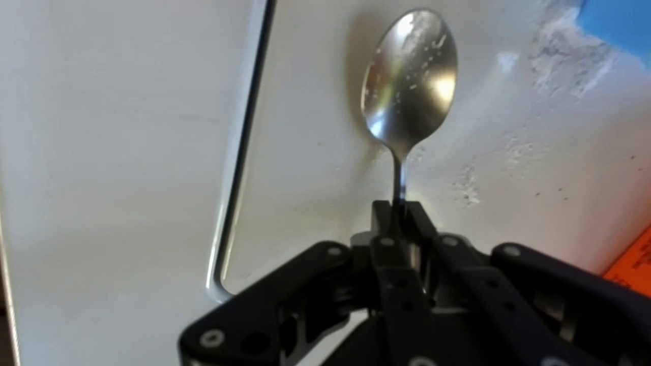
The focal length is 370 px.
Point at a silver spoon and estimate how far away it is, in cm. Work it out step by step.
Location: (411, 81)
Edges: (363, 85), (443, 122)
Apparent span = √((443 − 363)² + (122 − 85)²) = 88 px
Real span ≈ 3.6 cm
Distance from the camera = focal length × real span ÷ apparent span = 370 × 3.6 ÷ 88 = 15.1 cm
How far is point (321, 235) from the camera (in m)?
0.187
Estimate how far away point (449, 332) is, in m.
0.088
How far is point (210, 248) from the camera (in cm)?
17.6
